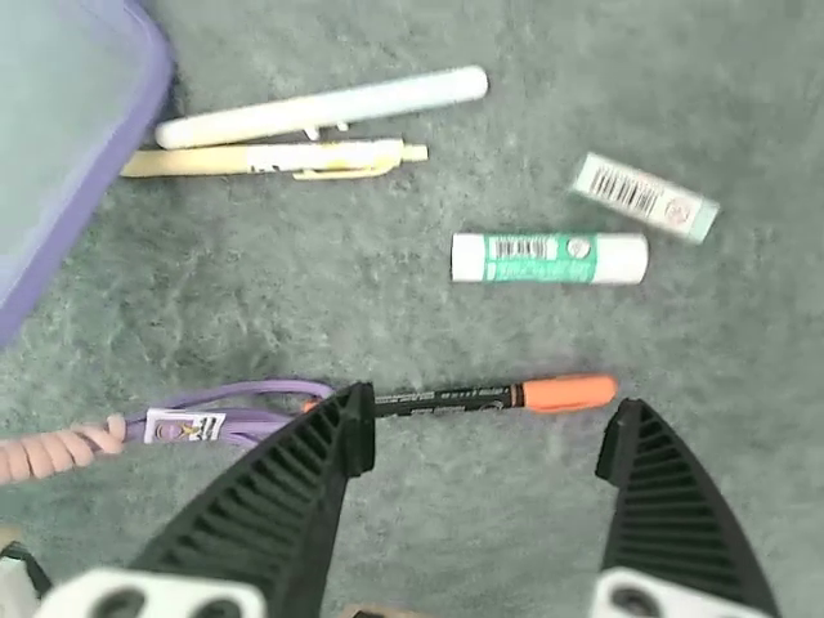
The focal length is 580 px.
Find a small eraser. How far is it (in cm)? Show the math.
Location: (643, 196)
Edge pixels: (579, 170), (711, 225)
Size in the image = √((711 - 579)² + (225 - 170)²) = 143 px
True size ≈ 6.0 cm
Depth = focal length × true size / size in the image = 580 × 6.0 / 143 = 24.3 cm
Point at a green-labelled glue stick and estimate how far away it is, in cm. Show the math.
Location: (550, 255)
Edge pixels: (451, 258), (648, 258)
Size in the image = 648 - 451 = 197 px
True size ≈ 8.3 cm
Depth = focal length × true size / size in the image = 580 × 8.3 / 197 = 24.4 cm
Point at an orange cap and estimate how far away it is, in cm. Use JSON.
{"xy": [569, 393], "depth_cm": 25.7}
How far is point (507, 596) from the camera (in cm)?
28.0
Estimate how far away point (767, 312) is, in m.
0.264
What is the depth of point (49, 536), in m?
0.277
